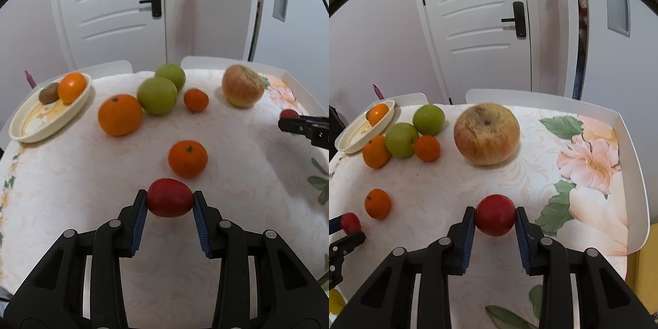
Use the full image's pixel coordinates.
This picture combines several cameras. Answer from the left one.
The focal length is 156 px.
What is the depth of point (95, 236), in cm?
6.2
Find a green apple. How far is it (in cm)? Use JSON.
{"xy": [157, 95], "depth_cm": 18.1}
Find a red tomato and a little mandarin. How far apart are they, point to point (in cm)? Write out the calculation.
Red tomato: at (169, 198), depth: about 10.0 cm
Little mandarin: at (196, 100), depth: about 19.6 cm
Offset in the image plane: about 10.7 cm
Depth offset = 19.6 - 10.0 = 9.6 cm
Straight-line distance = sqrt(offset in the image plane^2 + depth offset^2) = sqrt(10.7^2 + 9.6^2) = 14.4 cm
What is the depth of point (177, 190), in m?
0.104
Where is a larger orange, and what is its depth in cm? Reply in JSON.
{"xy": [120, 114], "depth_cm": 16.5}
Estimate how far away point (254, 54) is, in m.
0.312
